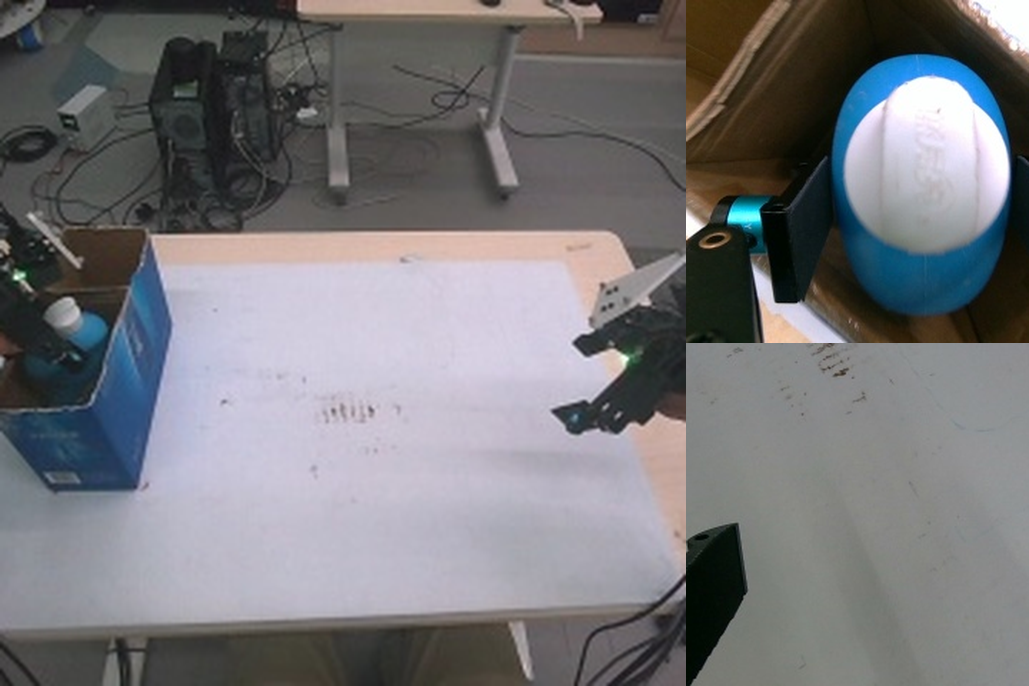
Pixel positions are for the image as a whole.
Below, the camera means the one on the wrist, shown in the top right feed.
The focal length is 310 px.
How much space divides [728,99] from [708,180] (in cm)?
2.9

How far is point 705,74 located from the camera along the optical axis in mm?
226

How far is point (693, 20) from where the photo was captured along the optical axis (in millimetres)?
191

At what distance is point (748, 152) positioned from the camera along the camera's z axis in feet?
0.43

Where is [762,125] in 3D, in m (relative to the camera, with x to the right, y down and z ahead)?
(-0.036, -0.018, 0.123)

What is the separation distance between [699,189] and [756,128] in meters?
0.04

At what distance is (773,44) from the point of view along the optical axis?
9.7 centimetres

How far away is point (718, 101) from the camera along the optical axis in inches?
3.79

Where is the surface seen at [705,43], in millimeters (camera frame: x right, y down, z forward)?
(-97, -82, 209)

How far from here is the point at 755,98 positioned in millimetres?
108

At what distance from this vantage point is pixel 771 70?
0.341ft

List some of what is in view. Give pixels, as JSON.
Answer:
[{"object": "bottle", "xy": [921, 185]}]

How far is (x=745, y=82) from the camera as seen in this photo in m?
0.10
